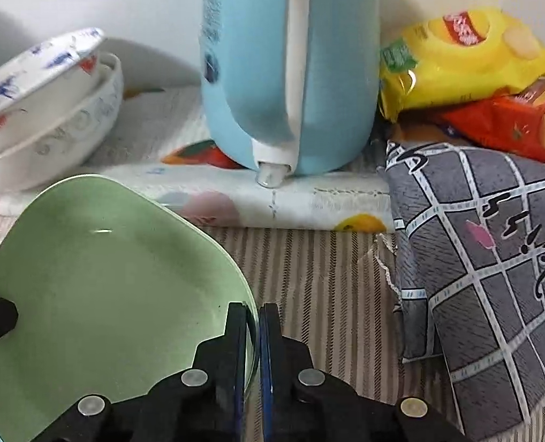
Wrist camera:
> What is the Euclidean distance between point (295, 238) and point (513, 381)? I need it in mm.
171mm
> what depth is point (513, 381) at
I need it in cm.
11.4cm
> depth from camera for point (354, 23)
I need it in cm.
17.3cm
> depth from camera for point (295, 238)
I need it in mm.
235mm
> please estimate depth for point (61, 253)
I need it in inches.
5.9in
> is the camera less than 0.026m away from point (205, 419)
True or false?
False
